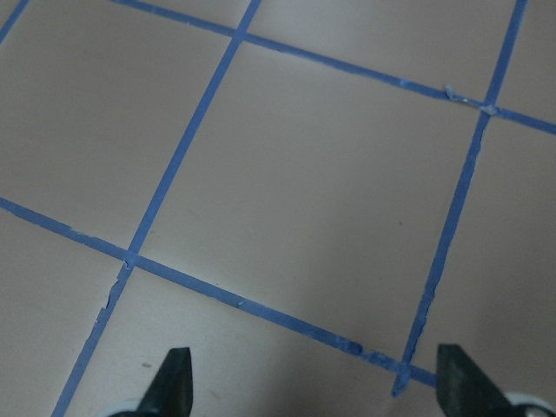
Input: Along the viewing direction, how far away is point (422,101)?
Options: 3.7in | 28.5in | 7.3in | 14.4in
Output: 14.4in
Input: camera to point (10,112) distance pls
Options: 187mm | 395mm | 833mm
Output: 395mm
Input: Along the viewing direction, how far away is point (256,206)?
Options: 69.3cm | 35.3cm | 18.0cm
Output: 35.3cm
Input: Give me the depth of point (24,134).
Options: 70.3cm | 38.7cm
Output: 38.7cm
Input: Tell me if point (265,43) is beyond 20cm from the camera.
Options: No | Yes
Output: Yes
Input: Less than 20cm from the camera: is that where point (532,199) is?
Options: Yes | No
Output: No
